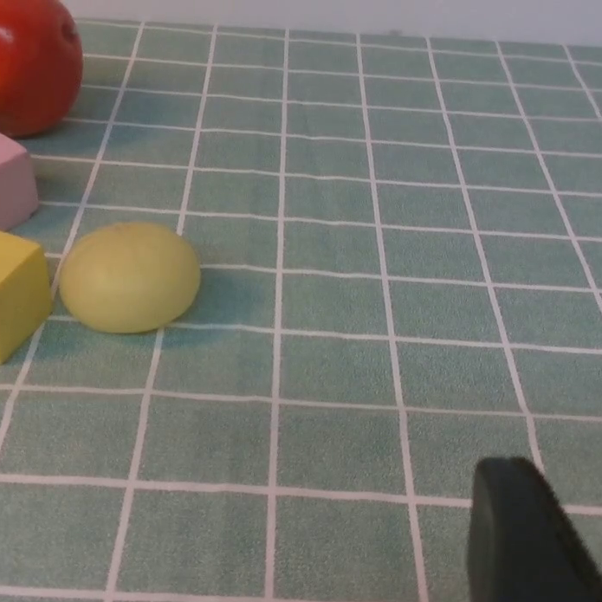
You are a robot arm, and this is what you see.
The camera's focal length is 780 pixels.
If the camera had to dodge the yellow-green bun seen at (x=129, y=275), which way should it dodge, right or left?
right
If the left and right halves of the photo were swapped, would the yellow-green bun end up in the left half?
no
